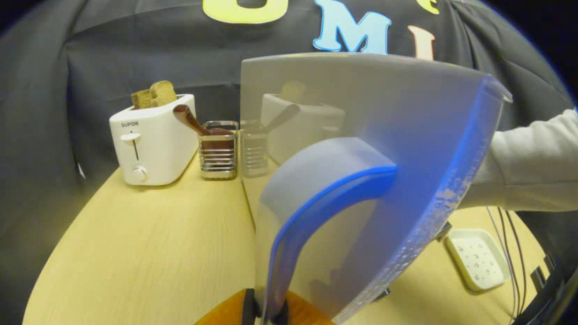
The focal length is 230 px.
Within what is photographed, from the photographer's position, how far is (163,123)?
0.33 meters

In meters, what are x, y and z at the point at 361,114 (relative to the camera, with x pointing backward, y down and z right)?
(-0.080, -0.022, 0.028)

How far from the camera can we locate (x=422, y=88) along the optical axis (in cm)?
5.3

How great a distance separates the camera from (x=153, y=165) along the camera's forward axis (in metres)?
0.35

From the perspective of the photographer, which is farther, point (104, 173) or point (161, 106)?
point (104, 173)

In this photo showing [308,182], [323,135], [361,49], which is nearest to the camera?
[308,182]

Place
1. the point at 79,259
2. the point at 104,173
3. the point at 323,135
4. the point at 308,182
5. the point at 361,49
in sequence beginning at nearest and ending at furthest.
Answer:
the point at 308,182, the point at 323,135, the point at 79,259, the point at 104,173, the point at 361,49

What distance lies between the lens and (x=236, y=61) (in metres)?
0.66

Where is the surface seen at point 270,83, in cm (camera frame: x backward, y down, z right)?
(-17.8, -7.8, -1.4)

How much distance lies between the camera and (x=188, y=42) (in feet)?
1.83

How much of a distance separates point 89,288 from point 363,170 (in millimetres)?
337

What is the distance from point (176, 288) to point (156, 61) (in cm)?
71.1

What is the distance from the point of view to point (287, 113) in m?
0.15

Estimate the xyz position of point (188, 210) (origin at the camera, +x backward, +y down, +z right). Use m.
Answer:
(-0.334, 0.088, -0.170)

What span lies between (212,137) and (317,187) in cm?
36.0

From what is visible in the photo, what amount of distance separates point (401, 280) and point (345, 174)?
28.1 cm

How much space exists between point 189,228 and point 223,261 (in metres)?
0.09

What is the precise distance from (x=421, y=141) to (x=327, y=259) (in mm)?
87

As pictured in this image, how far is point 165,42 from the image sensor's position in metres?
0.53

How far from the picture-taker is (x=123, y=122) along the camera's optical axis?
0.975ft

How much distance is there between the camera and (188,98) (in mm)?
450

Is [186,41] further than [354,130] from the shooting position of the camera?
Yes

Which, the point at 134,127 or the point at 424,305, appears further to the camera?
the point at 134,127
